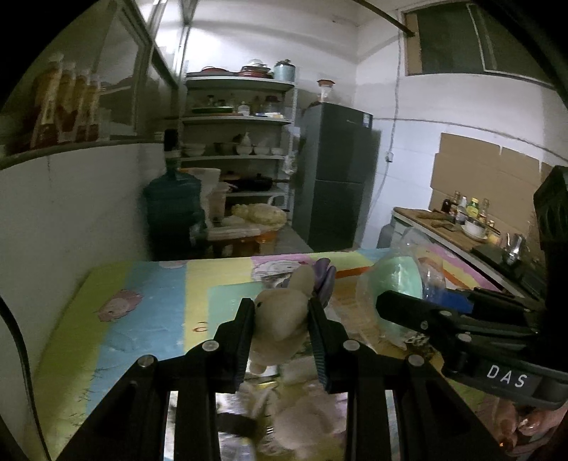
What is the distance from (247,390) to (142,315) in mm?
204

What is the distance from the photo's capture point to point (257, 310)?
117 millimetres

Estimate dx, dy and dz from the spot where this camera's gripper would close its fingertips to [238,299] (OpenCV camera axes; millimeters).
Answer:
(-47, 21, 94)

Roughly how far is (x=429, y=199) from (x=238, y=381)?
1911 mm

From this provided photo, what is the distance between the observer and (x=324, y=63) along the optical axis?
177.9 cm

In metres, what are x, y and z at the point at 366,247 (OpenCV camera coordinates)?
(0.945, 0.006, 2.335)

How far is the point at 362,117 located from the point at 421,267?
2.012 meters

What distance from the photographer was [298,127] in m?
2.022

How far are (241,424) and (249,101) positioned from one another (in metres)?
2.307

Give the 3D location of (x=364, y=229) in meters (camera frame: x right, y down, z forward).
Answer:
(0.930, -0.196, 2.346)

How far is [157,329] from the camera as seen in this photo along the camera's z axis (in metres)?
0.245

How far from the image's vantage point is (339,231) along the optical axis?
2210 mm

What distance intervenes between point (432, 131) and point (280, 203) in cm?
158.4

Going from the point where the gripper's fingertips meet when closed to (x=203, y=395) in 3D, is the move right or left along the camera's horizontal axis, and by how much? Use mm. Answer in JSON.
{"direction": "left", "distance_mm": 23}

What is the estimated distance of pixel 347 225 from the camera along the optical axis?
2.220 meters

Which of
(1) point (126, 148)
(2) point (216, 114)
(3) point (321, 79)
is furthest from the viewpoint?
(3) point (321, 79)

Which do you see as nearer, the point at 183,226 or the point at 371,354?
the point at 371,354

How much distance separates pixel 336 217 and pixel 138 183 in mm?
1799

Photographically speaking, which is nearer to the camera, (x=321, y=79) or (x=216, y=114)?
(x=216, y=114)

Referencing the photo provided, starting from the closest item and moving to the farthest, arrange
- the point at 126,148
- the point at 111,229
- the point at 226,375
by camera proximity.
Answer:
1. the point at 226,375
2. the point at 111,229
3. the point at 126,148

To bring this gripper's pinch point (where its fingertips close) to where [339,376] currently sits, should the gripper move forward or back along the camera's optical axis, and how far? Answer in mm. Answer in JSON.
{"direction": "back", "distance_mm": 63}

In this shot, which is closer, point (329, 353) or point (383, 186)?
point (329, 353)

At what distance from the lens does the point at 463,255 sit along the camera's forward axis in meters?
0.774

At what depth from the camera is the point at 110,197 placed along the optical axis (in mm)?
467

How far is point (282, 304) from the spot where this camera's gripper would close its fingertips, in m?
0.015

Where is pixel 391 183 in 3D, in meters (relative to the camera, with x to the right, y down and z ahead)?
(1.062, -0.616, 1.864)

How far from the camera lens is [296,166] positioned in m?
2.190
